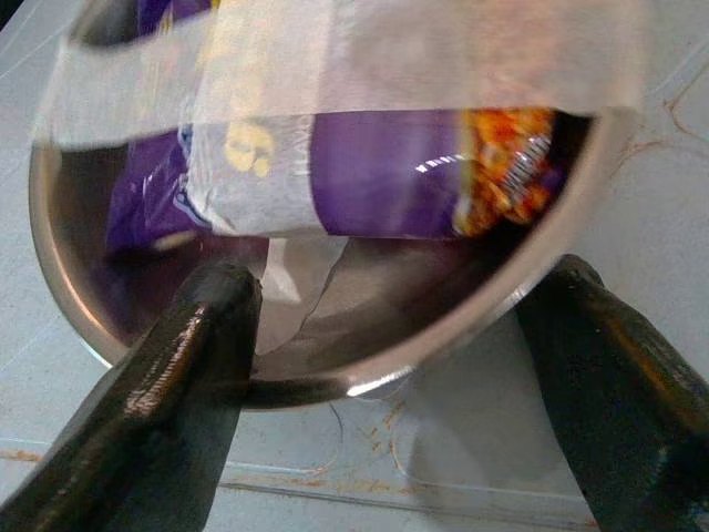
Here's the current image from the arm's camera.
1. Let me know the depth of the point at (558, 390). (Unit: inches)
About 3.2 inches from the camera.
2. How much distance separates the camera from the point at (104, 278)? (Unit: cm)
Estimated at 12.3 centimeters.
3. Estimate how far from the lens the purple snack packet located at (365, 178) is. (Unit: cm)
Close to 8.5 centimeters.
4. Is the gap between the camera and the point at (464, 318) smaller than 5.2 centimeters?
no
